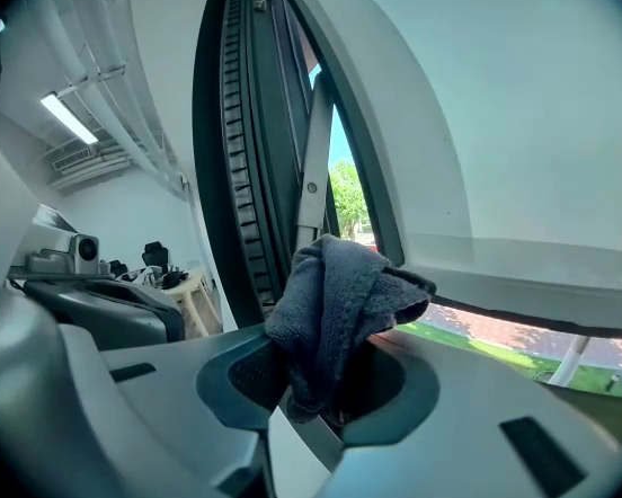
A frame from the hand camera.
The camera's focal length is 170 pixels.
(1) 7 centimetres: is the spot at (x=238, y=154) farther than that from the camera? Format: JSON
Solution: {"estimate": true}
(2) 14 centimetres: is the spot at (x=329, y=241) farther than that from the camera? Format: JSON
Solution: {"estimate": false}
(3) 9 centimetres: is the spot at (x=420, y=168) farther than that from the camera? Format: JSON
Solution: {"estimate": true}
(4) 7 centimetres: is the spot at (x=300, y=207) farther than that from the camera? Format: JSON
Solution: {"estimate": true}
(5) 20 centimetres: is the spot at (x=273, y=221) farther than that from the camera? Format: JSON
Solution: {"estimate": false}
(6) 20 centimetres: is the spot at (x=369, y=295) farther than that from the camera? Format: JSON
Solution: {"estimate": false}
